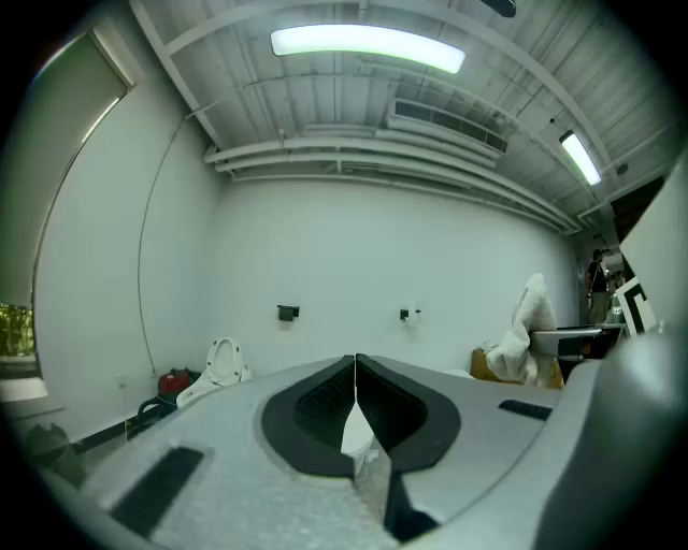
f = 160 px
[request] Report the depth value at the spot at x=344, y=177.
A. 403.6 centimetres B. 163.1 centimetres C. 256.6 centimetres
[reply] B
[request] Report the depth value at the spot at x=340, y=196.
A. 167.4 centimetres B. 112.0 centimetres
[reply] A
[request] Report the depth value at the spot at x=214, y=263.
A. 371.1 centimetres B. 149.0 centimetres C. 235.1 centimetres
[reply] B
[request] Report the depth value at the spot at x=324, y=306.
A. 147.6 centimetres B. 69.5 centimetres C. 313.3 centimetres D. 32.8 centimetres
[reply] A
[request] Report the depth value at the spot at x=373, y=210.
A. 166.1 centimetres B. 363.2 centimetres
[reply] A
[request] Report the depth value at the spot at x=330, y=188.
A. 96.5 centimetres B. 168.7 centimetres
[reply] B
